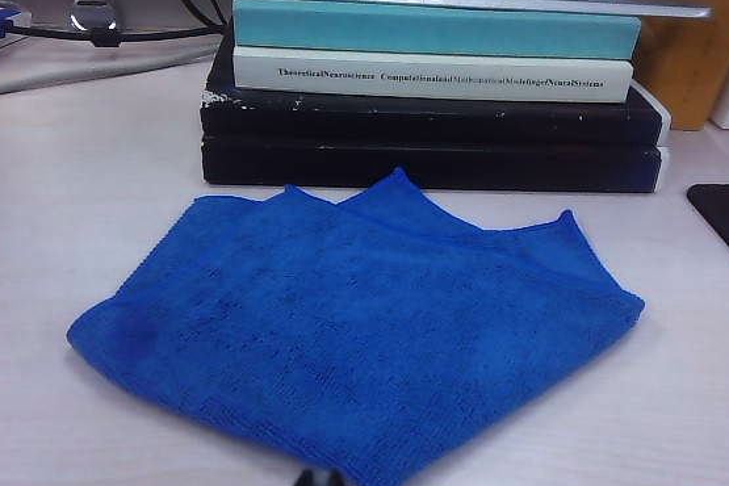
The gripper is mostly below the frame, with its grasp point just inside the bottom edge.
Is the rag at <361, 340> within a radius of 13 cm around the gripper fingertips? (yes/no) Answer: No
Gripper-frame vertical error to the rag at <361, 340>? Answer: Down by 9.7 cm
